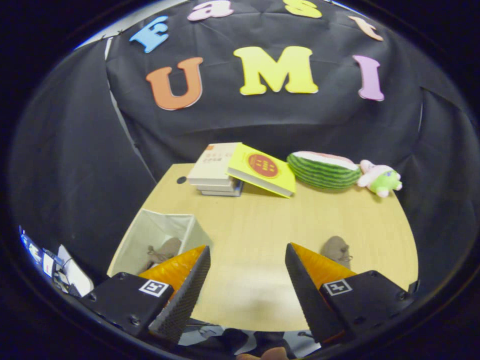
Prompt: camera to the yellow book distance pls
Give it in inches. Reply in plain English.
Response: Somewhere near 23.1 inches.

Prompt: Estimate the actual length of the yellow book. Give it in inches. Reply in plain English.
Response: 10.4 inches.

